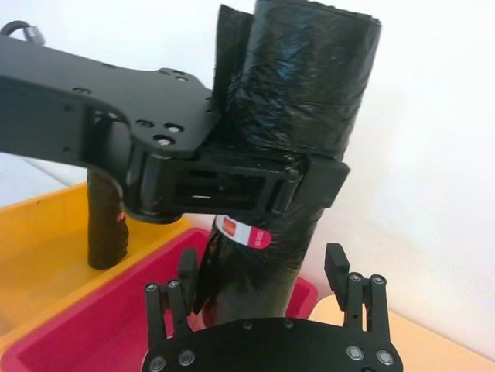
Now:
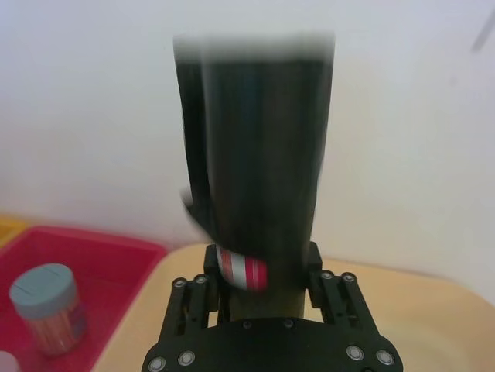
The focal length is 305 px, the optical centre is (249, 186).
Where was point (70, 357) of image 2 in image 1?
hidden
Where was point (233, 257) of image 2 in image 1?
moved
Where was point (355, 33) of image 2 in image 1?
out of view
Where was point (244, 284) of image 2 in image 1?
moved
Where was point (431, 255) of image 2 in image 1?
out of view
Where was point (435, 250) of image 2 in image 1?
out of view
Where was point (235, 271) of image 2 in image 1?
moved
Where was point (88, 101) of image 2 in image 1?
hidden
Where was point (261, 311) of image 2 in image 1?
moved
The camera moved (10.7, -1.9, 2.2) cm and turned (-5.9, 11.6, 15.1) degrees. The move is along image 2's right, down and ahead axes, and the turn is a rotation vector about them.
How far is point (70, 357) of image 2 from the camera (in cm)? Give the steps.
Match in image 1: hidden, so can't triangulate
Depth by eye: about 32.2 cm
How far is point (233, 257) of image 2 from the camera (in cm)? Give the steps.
Match in image 1: it moved, so can't triangulate
Depth by eye: about 13.8 cm
